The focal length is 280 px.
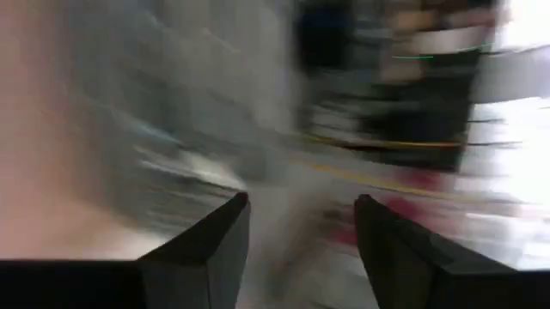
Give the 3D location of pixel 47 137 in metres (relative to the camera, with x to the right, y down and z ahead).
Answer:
(-0.223, -0.018, 0.268)

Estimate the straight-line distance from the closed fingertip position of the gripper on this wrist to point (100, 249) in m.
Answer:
0.30

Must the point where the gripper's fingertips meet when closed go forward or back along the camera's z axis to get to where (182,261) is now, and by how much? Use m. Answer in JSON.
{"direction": "back", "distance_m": 0.053}

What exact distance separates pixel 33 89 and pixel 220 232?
0.948 feet

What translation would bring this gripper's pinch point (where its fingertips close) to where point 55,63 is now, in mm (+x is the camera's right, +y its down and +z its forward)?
(-219, -106, 150)

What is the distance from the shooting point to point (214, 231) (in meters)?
0.07

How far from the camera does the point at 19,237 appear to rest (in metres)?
0.26

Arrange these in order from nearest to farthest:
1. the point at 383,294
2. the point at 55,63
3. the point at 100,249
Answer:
the point at 383,294 < the point at 55,63 < the point at 100,249

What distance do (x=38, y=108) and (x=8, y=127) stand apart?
0.03 metres

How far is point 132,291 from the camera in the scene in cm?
3.6

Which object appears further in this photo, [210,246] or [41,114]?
[41,114]

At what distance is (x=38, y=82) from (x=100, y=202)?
5.44 inches

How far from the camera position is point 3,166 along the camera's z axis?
243 mm

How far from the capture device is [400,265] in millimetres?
73

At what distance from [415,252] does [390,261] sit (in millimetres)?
14

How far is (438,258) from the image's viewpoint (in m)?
0.06

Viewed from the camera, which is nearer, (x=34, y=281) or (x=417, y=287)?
(x=34, y=281)

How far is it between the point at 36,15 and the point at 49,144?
0.12 m

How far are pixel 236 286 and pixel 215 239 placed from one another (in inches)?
0.99

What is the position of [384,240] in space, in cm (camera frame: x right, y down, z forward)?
(3.2, 2.5, 8.2)

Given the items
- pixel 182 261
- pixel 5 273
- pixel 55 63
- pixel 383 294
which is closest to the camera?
pixel 5 273

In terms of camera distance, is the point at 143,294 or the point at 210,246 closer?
the point at 143,294

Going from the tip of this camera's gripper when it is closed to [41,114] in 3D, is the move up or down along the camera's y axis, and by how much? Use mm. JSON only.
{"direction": "up", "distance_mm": 58}

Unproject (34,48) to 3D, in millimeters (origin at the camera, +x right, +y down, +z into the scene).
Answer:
(-219, -97, 249)

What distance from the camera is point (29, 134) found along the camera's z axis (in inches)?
10.04

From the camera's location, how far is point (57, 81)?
26.3 centimetres

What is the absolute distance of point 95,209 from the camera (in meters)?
0.32
